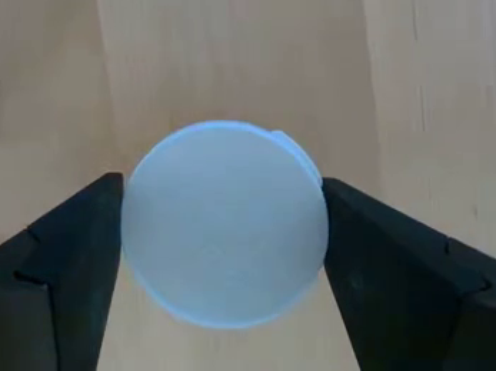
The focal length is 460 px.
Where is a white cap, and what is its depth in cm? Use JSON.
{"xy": [223, 220], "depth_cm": 9.6}
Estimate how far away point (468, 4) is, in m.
0.16
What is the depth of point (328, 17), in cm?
16.4
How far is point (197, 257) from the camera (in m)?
0.10
